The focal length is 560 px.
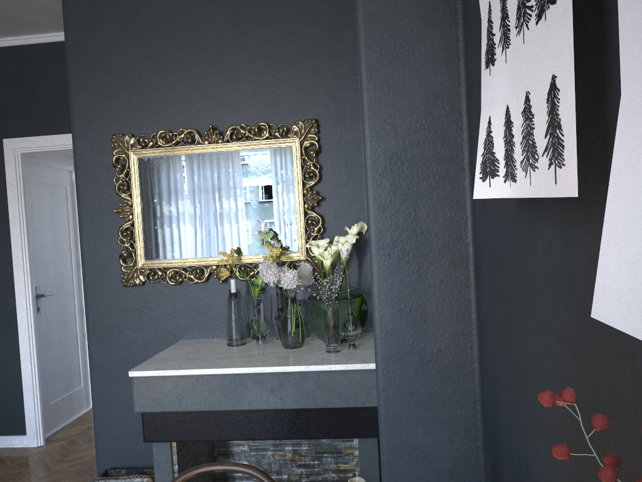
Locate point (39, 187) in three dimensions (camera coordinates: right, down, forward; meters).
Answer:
(-2.24, -0.49, 4.42)

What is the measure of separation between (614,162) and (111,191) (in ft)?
9.06

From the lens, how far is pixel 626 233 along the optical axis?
1.21ft

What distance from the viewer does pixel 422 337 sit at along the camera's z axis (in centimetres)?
162

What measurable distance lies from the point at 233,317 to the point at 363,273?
0.66 metres

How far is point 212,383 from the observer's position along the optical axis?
220 cm

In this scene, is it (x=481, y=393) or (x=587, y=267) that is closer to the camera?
(x=587, y=267)

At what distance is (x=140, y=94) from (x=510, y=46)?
245 centimetres

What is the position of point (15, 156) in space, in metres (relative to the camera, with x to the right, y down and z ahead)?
(-2.22, -0.68, 4.05)

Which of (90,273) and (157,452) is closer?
(157,452)

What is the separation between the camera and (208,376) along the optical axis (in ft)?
7.23

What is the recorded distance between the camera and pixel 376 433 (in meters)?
2.17

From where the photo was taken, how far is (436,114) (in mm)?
1587

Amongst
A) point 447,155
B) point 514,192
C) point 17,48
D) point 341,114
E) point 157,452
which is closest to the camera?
point 514,192

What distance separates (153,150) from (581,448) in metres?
2.44

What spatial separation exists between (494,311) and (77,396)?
441 centimetres

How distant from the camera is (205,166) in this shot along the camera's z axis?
276 centimetres

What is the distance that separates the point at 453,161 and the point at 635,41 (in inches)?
48.3

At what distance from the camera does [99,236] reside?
285cm

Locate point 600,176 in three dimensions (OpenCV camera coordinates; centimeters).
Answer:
(34, -9, 68)

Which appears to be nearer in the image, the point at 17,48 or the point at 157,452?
the point at 157,452

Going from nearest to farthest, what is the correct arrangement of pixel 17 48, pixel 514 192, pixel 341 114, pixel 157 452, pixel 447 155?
pixel 514 192 → pixel 447 155 → pixel 157 452 → pixel 341 114 → pixel 17 48

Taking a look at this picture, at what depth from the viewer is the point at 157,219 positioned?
110 inches
